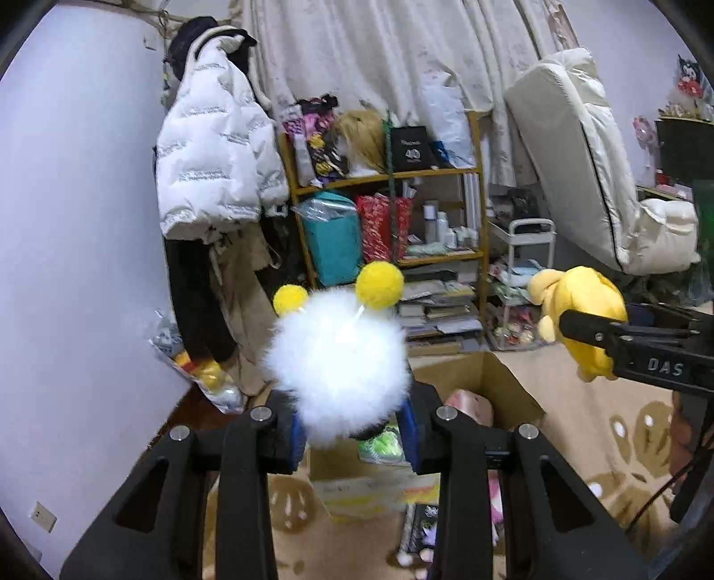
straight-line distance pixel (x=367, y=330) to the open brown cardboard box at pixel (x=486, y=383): 33.2 centimetres.
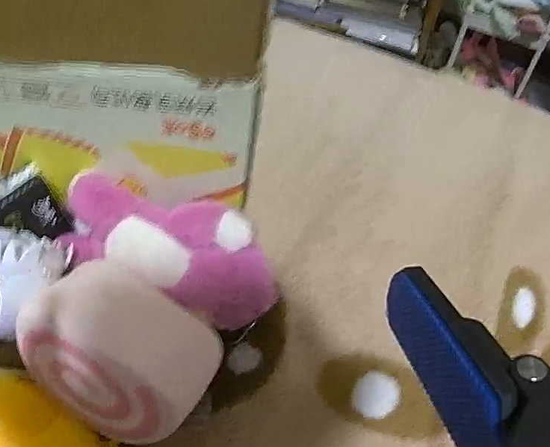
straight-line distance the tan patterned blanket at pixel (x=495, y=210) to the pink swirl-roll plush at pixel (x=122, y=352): 27.9 centimetres.
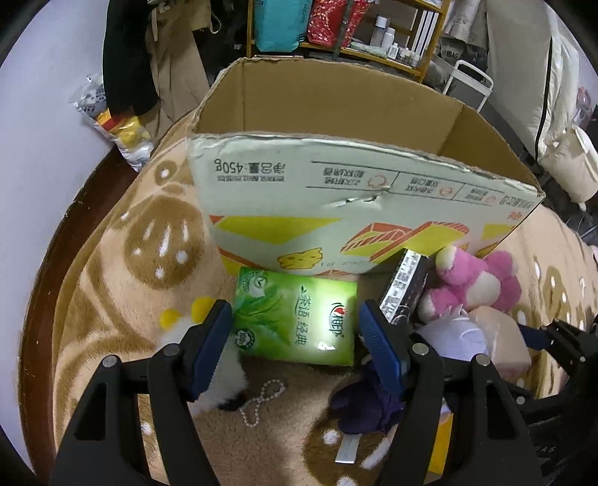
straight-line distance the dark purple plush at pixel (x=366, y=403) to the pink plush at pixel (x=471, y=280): 11.4 centimetres.
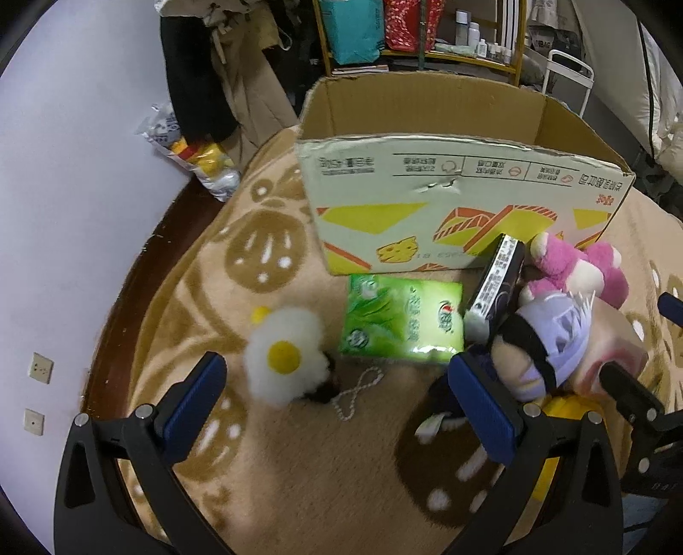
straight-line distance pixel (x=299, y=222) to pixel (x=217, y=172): 78.7 centimetres.
